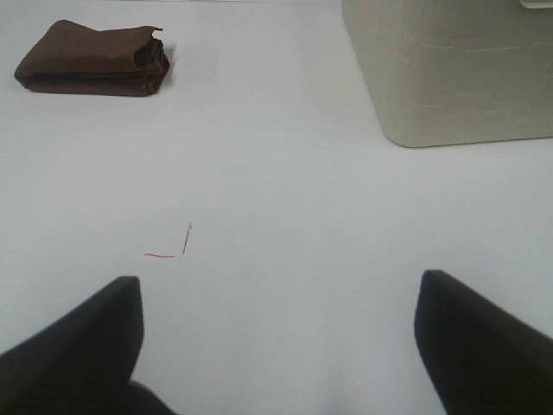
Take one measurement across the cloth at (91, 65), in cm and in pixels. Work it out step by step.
Actual span ≈ 8.5 cm
Endpoints: (91, 94), (93, 30)
Apparent span = √((93 - 91)² + (94 - 30)²) = 64 px
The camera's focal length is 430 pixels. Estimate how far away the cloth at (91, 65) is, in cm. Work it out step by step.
Distance = focal length · actual span / apparent span = 430 · 8.5 / 64 = 57.1 cm
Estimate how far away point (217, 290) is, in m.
0.37
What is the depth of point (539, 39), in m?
0.35
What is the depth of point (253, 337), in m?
0.34
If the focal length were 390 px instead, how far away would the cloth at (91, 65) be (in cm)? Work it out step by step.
Distance = focal length · actual span / apparent span = 390 · 8.5 / 64 = 51.8 cm
